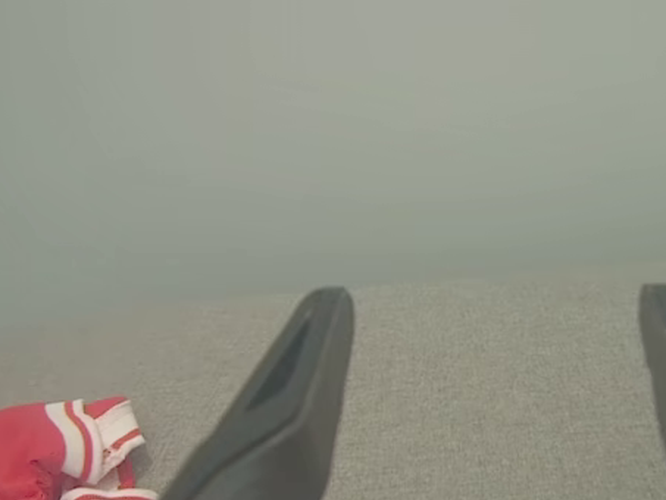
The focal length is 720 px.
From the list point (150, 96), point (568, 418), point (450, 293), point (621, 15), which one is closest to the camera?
point (568, 418)

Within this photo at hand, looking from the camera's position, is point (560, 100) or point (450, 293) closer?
point (450, 293)

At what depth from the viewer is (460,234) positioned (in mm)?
755

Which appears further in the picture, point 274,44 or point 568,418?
point 274,44

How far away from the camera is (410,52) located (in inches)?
26.83

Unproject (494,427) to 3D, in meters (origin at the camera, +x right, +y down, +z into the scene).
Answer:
(0.074, 0.083, 0.326)

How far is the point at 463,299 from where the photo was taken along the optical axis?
0.458 metres

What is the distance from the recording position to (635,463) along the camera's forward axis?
0.286 metres

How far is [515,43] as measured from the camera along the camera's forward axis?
2.186 ft

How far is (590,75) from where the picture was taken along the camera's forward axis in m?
0.670

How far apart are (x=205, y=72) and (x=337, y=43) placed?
125 mm

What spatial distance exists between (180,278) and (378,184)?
0.231m

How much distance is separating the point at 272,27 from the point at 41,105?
0.740 ft

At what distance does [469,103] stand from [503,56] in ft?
0.183

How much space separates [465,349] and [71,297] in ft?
1.791

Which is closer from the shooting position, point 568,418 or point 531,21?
point 568,418

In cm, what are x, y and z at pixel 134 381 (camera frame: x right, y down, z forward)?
(-10.6, 7.3, 43.1)

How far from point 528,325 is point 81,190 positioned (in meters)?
0.516

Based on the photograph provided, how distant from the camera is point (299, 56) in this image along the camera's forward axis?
695 millimetres

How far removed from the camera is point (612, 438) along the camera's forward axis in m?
0.302

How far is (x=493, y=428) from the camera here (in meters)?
0.325

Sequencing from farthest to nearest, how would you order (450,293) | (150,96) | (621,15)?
(150,96), (621,15), (450,293)

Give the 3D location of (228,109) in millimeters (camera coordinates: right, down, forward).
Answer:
(-95, -132, 723)
